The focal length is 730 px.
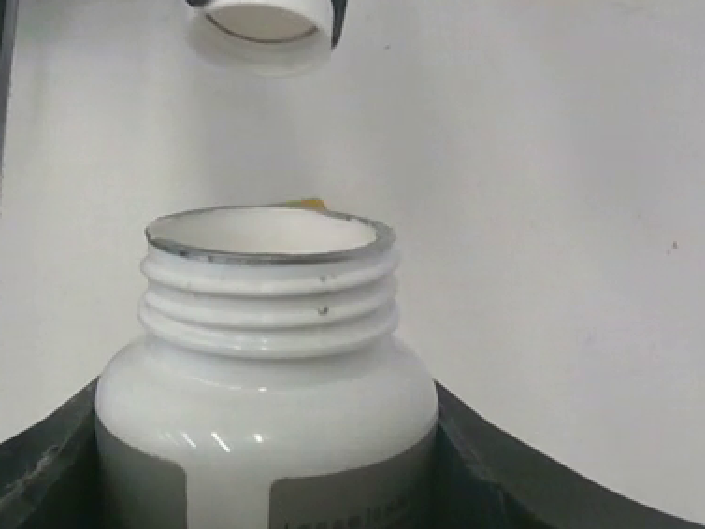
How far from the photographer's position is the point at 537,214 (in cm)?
46.7

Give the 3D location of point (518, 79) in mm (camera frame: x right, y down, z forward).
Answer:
(115, -130, 532)

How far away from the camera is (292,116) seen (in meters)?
0.498

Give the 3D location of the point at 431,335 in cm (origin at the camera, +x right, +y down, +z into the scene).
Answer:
(4.3, 4.0, 41.4)

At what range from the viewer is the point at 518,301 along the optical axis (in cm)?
43.0

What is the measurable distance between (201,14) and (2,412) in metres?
0.274

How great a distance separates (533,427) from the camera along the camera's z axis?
38.9cm

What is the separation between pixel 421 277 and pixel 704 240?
177 millimetres

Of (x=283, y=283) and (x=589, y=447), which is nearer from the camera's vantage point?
(x=283, y=283)

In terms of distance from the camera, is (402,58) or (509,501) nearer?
(509,501)

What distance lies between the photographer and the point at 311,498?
0.291ft

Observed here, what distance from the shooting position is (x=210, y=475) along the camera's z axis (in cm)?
8.7

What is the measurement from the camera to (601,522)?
0.240 feet

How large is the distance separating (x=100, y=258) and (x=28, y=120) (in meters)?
0.131

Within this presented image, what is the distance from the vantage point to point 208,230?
111 mm

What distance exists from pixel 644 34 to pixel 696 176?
0.136m

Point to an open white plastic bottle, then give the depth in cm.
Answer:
(268, 331), 8.8 cm

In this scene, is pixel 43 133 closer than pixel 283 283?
No
